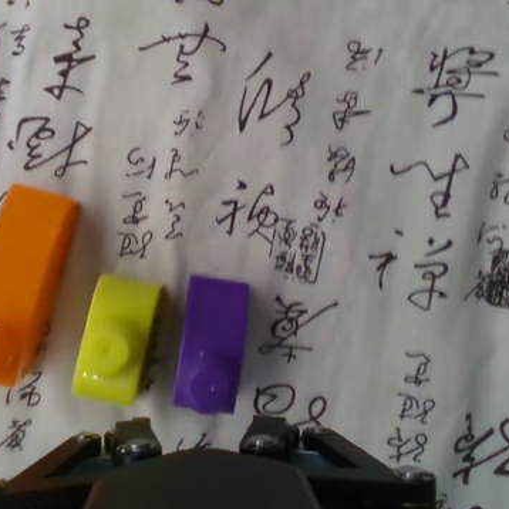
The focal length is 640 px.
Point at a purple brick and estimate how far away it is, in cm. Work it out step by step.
Pixel: (213, 343)
Edges: (202, 413), (221, 281)
Size in pixels = sqrt((221 - 202)^2 + (413 - 281)^2) = 133 px
True size: about 6.7 cm
Distance from the camera = focal length * true size / size in pixels = 640 * 6.7 / 133 = 32.2 cm
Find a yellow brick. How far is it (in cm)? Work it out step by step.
Pixel: (117, 339)
Edges: (103, 400), (131, 280)
Size in pixels = sqrt((131 - 103)^2 + (400 - 280)^2) = 123 px
True size: about 5.9 cm
Distance from the camera = focal length * true size / size in pixels = 640 * 5.9 / 123 = 30.7 cm
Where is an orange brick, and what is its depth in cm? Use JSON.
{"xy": [16, 283], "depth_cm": 30.4}
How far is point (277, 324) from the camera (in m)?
0.344
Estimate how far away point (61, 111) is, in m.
0.341
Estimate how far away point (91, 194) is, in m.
0.342
